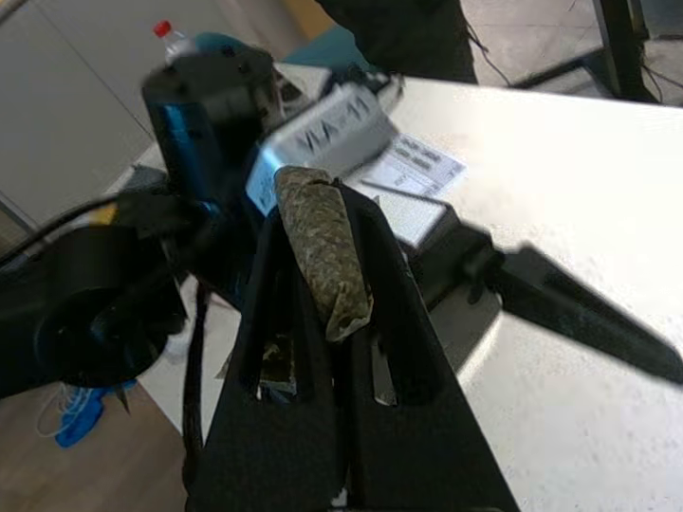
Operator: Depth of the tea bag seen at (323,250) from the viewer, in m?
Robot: About 0.106 metres.
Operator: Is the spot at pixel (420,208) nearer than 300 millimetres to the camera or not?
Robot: No.
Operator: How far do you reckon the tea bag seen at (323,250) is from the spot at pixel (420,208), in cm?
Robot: About 43.1 centimetres.
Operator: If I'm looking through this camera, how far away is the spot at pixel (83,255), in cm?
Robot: About 24.9 centimetres.
